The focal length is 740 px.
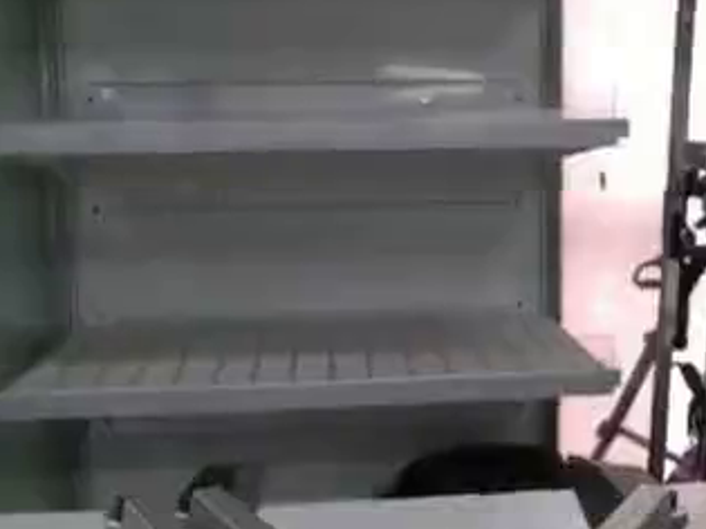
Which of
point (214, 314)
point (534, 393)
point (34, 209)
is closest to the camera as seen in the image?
point (534, 393)

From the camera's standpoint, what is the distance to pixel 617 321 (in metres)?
1.471

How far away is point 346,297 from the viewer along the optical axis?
1.401m

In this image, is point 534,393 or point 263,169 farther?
point 263,169

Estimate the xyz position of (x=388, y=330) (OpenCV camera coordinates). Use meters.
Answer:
(0.064, 0.118, 1.309)

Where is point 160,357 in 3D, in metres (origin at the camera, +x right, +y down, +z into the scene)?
(-0.306, 0.149, 1.182)

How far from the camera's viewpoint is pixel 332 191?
137.2 centimetres

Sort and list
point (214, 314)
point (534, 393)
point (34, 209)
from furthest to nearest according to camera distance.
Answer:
point (214, 314), point (34, 209), point (534, 393)

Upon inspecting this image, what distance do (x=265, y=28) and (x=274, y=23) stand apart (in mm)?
18

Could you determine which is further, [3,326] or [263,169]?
[263,169]

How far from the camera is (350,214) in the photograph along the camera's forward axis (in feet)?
4.525

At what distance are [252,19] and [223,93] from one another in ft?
0.463

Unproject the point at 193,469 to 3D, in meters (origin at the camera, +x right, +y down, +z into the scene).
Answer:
(-0.300, 0.388, 1.393)

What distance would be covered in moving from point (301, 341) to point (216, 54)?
54.0 cm

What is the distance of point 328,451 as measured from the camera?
1.411 meters

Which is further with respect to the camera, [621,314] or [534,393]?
[621,314]

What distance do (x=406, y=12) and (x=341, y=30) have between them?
0.406 ft

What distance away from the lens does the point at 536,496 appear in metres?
0.587

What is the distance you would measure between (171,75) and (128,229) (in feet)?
0.946

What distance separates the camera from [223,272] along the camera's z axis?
137.9cm

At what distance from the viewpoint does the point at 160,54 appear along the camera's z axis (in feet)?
4.398

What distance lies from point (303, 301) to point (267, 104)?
367 mm

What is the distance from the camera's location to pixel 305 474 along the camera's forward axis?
1414 millimetres
